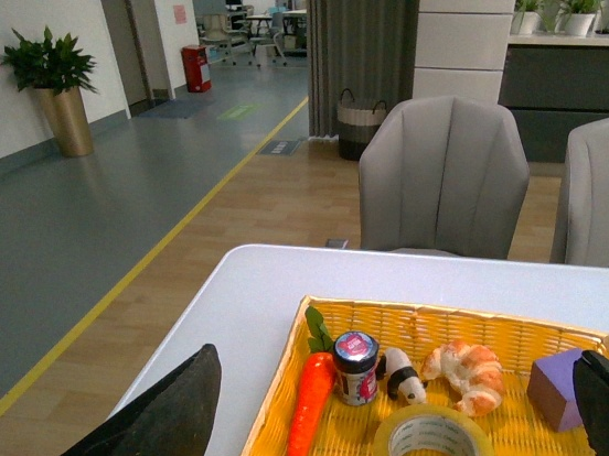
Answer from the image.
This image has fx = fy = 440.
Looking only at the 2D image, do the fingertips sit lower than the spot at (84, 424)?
No.
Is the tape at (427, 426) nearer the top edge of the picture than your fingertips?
No.
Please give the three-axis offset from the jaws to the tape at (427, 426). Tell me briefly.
2.6 inches to the right, 11.2 inches down and 8.8 inches forward, relative to the hand.
